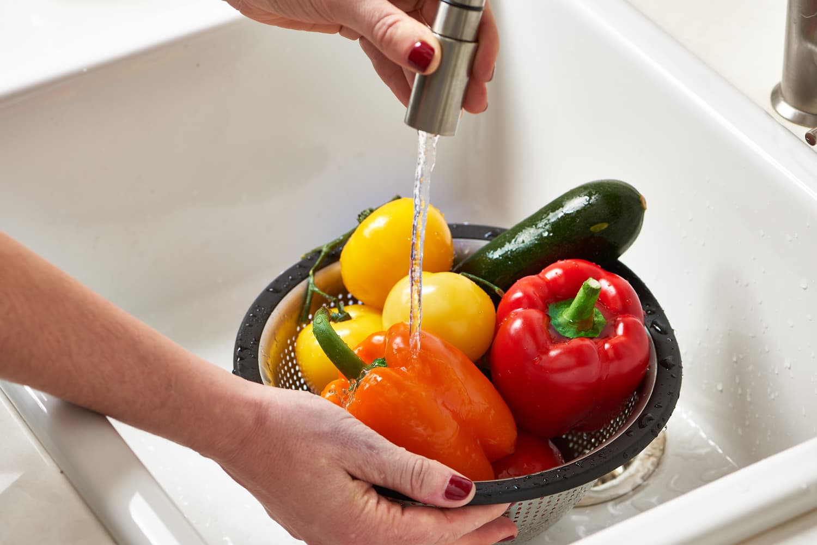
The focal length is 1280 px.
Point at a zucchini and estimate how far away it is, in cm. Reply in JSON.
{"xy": [563, 234], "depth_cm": 71.0}
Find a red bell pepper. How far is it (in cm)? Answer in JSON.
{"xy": [568, 347], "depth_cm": 65.4}
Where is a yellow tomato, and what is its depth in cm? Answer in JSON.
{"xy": [391, 250], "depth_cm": 73.1}
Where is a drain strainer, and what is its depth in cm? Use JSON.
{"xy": [626, 474], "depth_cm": 75.0}
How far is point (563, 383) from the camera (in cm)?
65.3
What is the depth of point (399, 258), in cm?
73.2
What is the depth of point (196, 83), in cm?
82.2
